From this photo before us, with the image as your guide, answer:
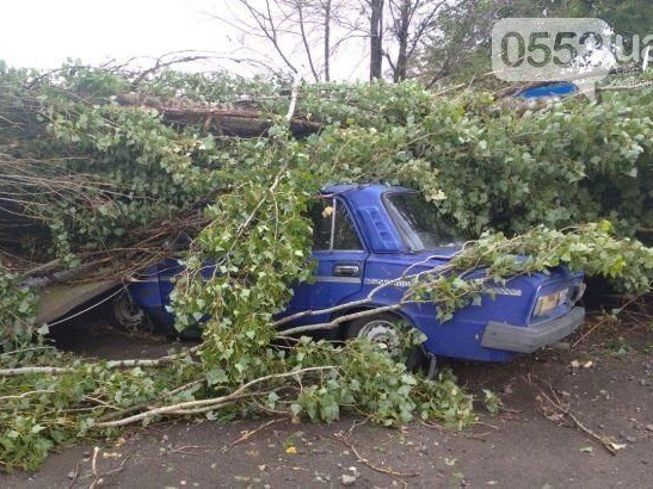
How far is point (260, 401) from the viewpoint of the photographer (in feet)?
13.8

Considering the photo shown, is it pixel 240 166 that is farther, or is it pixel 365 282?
pixel 240 166

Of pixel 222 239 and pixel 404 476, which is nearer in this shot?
pixel 404 476

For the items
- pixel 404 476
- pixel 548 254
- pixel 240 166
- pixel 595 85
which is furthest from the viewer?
pixel 595 85

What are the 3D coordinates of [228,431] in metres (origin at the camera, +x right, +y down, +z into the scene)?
(-0.63, 1.20, 4.02)

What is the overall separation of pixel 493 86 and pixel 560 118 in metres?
2.53

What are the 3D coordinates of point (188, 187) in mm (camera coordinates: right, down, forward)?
(-1328, -544, 6006)

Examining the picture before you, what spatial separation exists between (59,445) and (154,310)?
2.58m

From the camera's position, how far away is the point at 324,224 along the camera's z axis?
17.3ft

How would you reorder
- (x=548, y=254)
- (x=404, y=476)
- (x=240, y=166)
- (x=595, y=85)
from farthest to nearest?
(x=595, y=85), (x=240, y=166), (x=548, y=254), (x=404, y=476)

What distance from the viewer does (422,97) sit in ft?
21.3

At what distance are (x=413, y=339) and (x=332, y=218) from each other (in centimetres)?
123

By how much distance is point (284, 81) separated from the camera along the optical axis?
7.48 m

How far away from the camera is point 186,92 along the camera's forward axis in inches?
283

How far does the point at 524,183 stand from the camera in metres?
5.86

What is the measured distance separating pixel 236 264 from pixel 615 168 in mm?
3599

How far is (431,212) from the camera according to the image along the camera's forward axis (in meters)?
5.49

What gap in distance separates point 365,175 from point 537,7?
11.8 meters

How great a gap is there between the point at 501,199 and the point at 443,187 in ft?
2.30

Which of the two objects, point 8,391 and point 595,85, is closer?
point 8,391

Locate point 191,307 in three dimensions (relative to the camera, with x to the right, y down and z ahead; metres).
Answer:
(-0.95, 0.44, 4.43)

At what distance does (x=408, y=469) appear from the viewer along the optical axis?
3.58m

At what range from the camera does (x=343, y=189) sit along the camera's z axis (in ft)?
17.4
